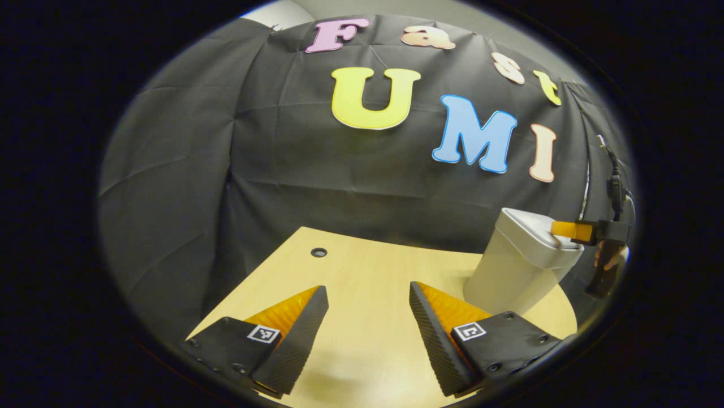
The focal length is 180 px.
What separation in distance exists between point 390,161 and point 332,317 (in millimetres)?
611

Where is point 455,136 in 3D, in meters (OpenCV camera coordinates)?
(0.356, -0.322, 0.591)

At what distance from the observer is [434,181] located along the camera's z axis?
668 mm

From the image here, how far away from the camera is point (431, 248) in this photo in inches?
30.31

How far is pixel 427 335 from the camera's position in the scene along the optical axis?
79 millimetres

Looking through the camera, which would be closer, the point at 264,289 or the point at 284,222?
the point at 264,289

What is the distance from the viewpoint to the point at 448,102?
0.539 metres

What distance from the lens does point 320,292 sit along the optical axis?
0.127m

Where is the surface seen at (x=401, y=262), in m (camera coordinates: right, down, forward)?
(0.128, 0.207, 0.587)

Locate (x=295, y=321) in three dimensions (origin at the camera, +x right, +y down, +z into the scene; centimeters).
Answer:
(-4.0, 7.4, 8.1)

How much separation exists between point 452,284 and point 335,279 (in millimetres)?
367

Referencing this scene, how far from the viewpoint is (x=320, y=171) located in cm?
70.5

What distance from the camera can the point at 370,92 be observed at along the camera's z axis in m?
0.570

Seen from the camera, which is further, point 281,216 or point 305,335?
point 281,216

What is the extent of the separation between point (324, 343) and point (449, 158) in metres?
0.769

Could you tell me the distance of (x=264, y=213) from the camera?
803mm

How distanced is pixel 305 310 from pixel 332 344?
300 millimetres

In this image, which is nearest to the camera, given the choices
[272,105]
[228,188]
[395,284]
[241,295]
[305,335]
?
[305,335]

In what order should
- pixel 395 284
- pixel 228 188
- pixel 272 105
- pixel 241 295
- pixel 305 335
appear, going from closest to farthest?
pixel 305 335 → pixel 241 295 → pixel 395 284 → pixel 272 105 → pixel 228 188

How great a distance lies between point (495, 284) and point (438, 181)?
1.597 ft

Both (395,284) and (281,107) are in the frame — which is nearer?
(395,284)

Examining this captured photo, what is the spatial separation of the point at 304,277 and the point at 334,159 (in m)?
0.497

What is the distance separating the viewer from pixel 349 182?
0.708 metres
